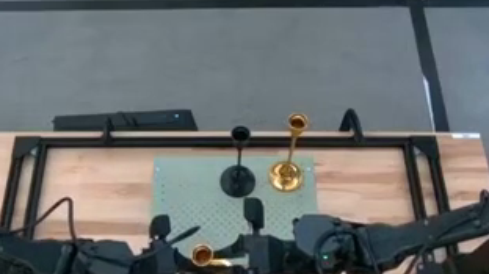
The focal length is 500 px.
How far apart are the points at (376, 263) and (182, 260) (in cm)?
28.8
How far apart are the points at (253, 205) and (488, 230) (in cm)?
32.7
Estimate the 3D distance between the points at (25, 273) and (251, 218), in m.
0.342
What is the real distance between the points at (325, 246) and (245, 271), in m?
0.148
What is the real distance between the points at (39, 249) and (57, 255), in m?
0.026
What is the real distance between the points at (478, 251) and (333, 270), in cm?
28.8
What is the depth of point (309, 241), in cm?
66.6
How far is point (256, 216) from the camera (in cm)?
76.4
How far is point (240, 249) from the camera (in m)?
0.754
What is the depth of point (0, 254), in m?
0.717
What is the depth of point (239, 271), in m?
0.749
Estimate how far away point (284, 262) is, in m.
0.736
